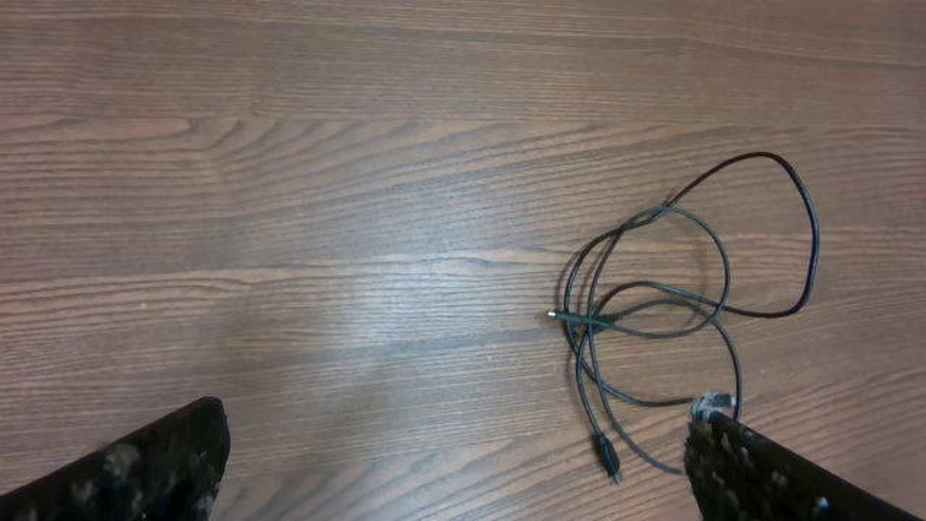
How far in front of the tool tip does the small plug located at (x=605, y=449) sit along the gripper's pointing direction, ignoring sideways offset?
22.5cm
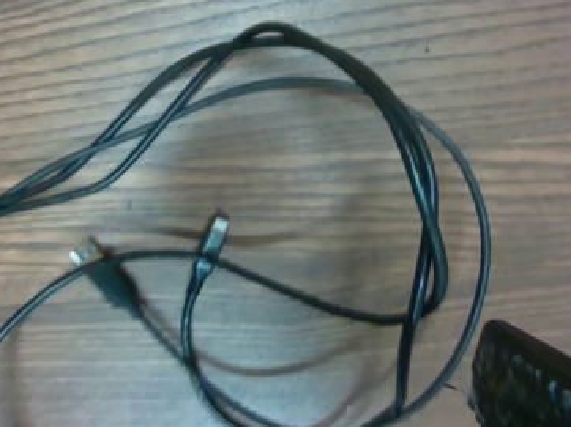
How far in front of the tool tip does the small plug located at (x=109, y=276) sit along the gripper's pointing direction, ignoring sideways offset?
14.8cm
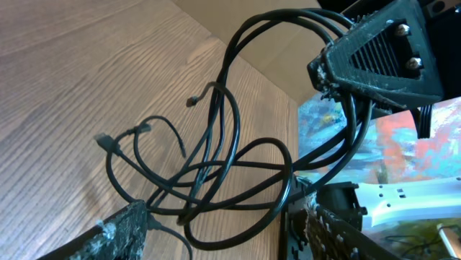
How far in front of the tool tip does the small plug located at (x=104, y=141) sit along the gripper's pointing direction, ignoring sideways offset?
26.1cm
